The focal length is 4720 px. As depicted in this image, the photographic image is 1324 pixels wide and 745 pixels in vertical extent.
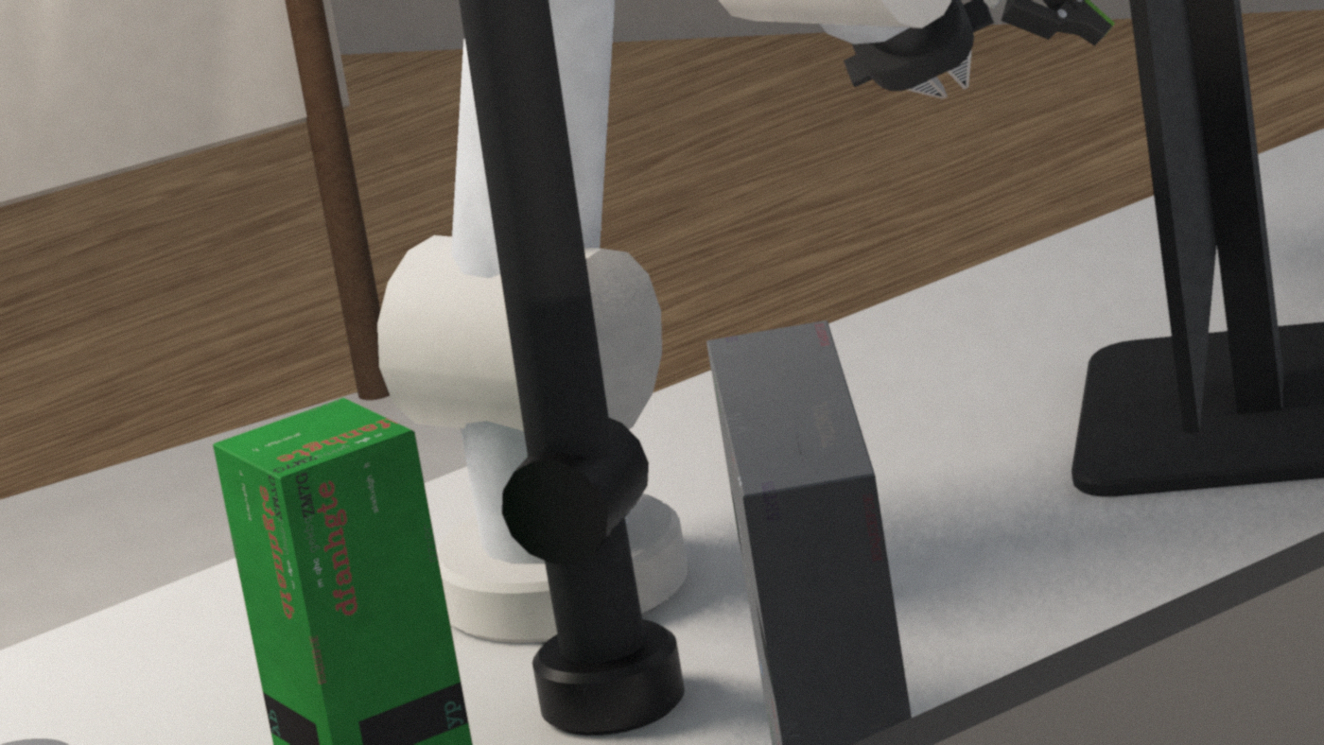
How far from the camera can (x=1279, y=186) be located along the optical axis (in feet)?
9.940

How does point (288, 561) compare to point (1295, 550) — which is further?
point (288, 561)

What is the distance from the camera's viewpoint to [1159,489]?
8.458 feet

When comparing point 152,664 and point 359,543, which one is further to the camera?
point 152,664

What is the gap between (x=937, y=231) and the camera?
5.082m

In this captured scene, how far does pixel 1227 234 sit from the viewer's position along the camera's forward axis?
8.552ft

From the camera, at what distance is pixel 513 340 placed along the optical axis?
234.5cm

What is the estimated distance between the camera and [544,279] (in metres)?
2.321

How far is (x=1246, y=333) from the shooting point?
8.615ft

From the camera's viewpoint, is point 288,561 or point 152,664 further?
point 152,664

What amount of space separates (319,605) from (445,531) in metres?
0.422

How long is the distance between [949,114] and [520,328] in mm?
3166

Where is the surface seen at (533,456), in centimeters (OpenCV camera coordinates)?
(-6.4, 4.2, 236.2)

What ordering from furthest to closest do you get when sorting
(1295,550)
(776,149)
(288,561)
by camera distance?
(776,149) → (288,561) → (1295,550)

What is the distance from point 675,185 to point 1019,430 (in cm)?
269.1

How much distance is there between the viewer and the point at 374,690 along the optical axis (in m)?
2.299

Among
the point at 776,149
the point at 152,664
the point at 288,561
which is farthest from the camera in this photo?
the point at 776,149

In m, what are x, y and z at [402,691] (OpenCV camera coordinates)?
(-0.127, 0.156, 2.307)

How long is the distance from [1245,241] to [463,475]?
48.7cm

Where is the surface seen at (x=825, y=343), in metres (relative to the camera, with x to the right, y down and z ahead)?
(0.071, -0.012, 2.039)

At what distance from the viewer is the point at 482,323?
2.478 m

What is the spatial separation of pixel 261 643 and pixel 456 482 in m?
0.443

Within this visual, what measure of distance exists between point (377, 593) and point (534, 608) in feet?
0.763
